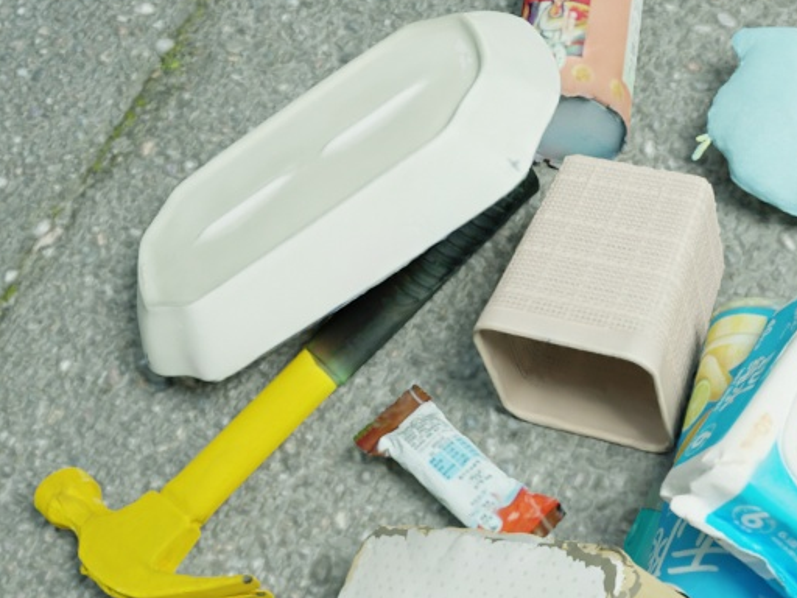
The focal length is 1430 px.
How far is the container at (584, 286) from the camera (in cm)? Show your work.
Opposite edges: (641, 166), (559, 430)
Real span ~ 13.3 cm
Span in the image = sqrt((641 - 559)**2 + (430 - 166)**2) = 276 px
Distance = focal length * real span / span in the image = 1430 * 13.3 / 276 = 68.9 cm
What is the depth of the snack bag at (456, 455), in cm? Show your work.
Opposite edges: (384, 409), (540, 537)
Real span ~ 9.6 cm
Span in the image = sqrt((540 - 384)**2 + (537 - 409)**2) = 202 px
Distance = focal length * real span / span in the image = 1430 * 9.6 / 202 = 68.0 cm
